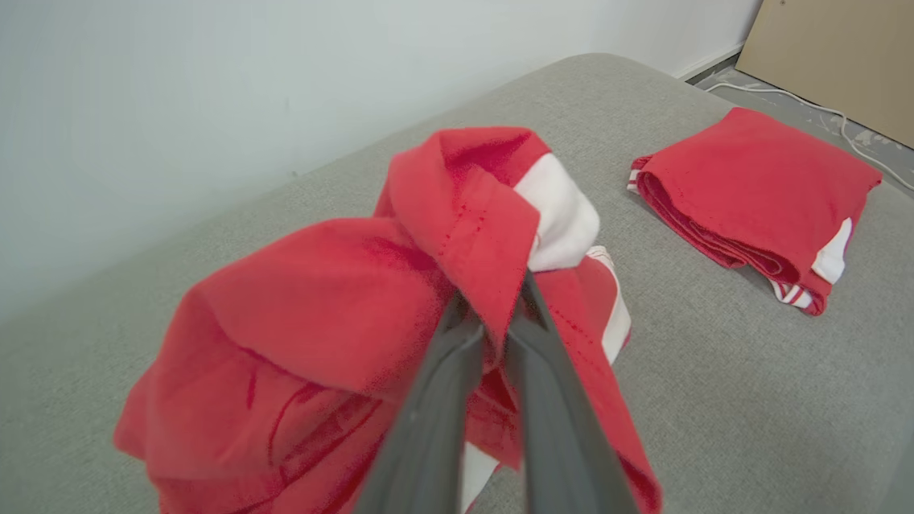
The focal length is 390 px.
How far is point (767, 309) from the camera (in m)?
0.28
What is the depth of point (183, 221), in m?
0.45
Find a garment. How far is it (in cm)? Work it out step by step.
Position in the image: (753, 188)
Edge pixels: (659, 151), (848, 243)
Span in pixels = sqrt((848 - 659)^2 + (243 - 151)^2) = 210 px
True span: about 15.9 cm
Distance = focal length * true span / span in pixels = 390 * 15.9 / 210 = 29.5 cm
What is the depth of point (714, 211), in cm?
29.7
